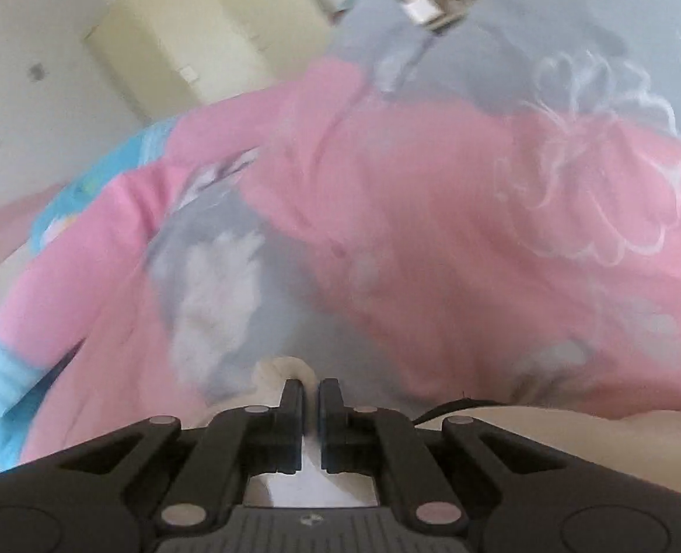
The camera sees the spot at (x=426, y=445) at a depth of 8.7 centimetres.
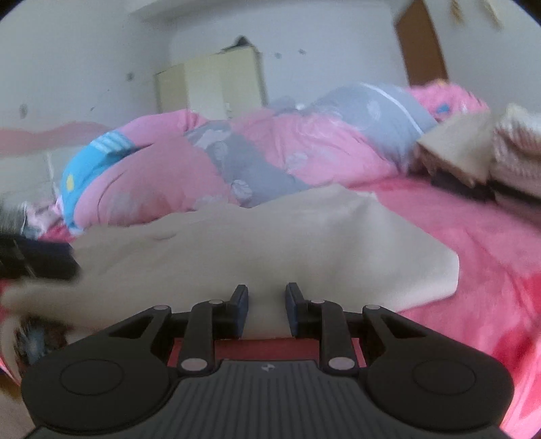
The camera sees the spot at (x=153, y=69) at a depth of 201.5 centimetres.
